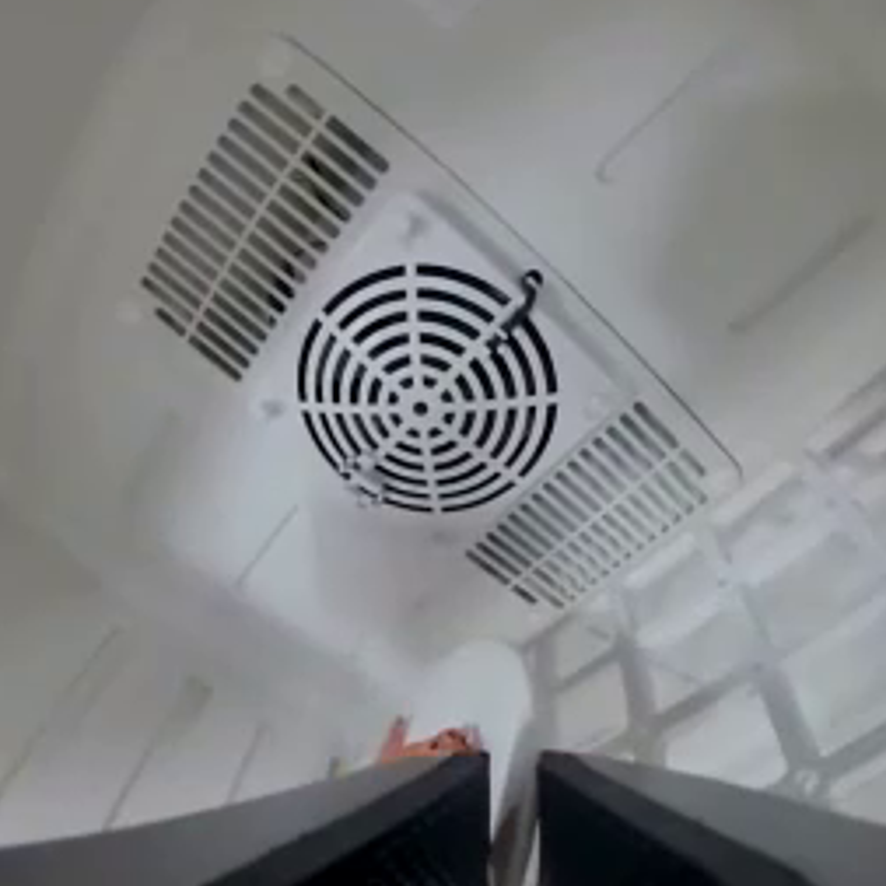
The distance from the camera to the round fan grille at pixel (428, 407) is 15 cm.
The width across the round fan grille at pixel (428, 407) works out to 8 cm.
